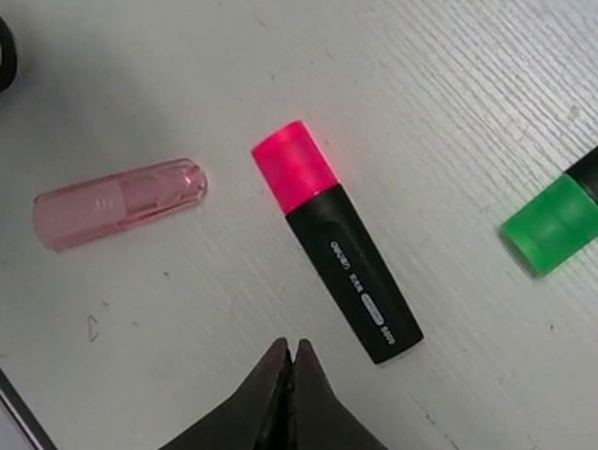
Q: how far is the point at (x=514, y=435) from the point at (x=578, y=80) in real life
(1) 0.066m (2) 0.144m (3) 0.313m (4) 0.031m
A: 2
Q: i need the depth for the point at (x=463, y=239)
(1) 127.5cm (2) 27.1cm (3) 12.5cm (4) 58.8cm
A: 2
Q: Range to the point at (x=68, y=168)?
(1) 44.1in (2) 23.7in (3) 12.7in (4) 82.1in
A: 3
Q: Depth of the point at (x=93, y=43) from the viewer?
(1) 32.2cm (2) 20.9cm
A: 1
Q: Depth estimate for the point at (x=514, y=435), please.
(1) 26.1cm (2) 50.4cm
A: 1
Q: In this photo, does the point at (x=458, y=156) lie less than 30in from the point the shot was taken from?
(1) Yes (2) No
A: 1
